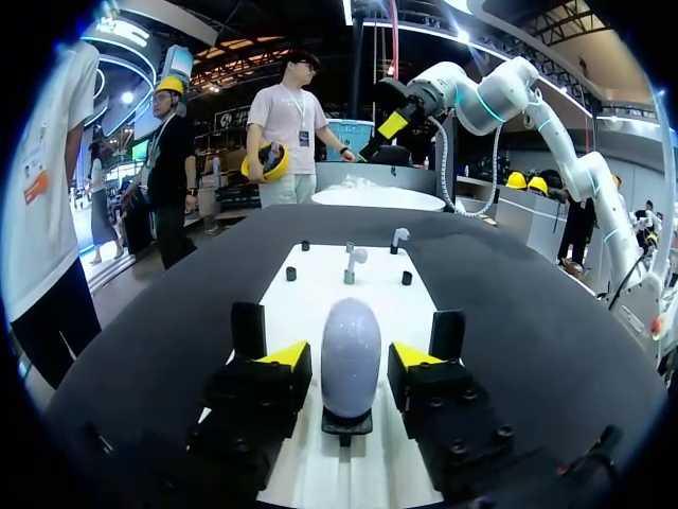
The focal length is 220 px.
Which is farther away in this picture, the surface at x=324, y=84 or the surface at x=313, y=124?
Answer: The surface at x=324, y=84 is farther.
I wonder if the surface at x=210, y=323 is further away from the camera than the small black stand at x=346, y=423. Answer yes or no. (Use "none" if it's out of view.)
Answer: yes
